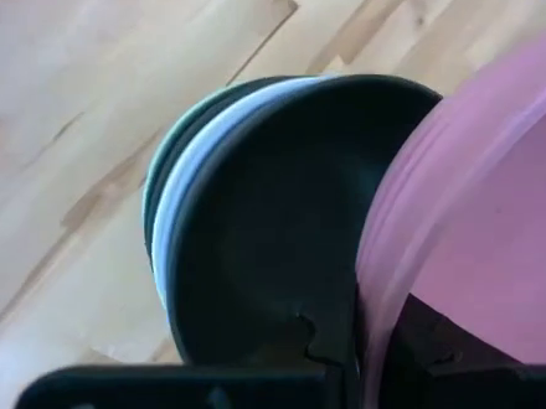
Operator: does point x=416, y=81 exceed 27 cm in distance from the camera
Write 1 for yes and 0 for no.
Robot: 1
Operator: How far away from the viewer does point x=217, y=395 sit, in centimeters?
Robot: The distance from the camera to point x=217, y=395 is 3.5 cm.
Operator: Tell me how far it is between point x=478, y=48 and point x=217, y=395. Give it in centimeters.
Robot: Measured point to point, point x=478, y=48 and point x=217, y=395 are 39.6 cm apart.
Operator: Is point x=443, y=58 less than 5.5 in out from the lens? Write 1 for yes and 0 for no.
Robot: 0
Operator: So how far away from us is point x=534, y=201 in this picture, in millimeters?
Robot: Point x=534, y=201 is at a depth of 112 mm.
